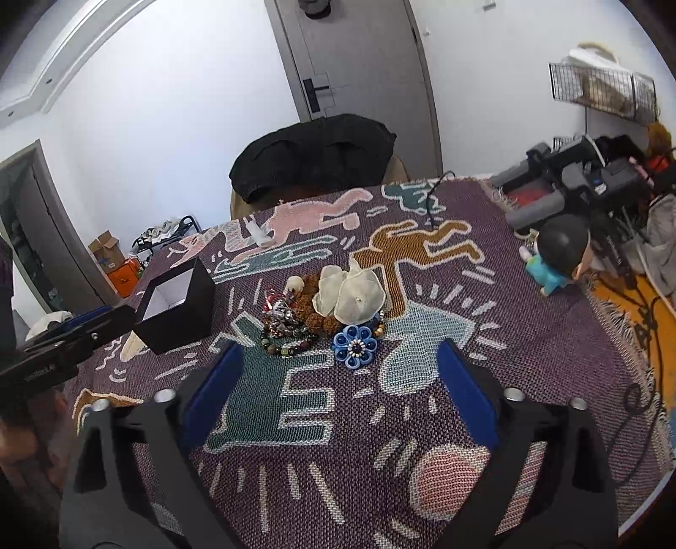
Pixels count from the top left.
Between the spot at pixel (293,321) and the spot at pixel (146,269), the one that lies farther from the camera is the spot at pixel (146,269).
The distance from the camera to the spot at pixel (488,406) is 2.6 in.
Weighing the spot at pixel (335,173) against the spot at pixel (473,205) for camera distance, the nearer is the spot at pixel (473,205).
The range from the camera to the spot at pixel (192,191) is 66.9 in.
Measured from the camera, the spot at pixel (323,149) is 26.1 in away.
